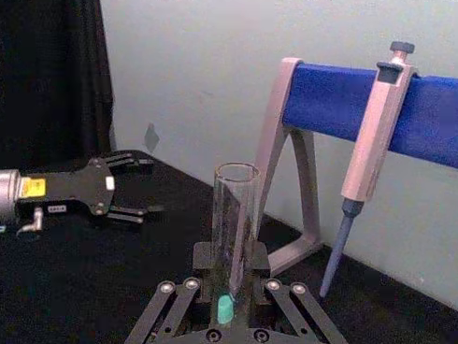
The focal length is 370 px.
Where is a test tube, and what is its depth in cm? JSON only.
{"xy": [236, 293], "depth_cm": 13.9}
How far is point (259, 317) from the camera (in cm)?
13.4
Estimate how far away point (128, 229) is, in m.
0.391
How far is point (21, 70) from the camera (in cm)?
90.3
